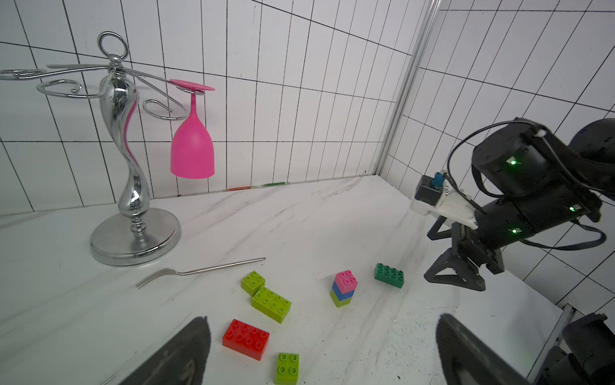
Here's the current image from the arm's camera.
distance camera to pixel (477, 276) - 295 mm
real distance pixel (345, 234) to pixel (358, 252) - 64 mm
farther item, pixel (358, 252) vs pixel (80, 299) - pixel (358, 252)
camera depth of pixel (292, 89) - 677 mm
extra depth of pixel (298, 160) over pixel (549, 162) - 596 mm
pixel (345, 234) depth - 616 mm
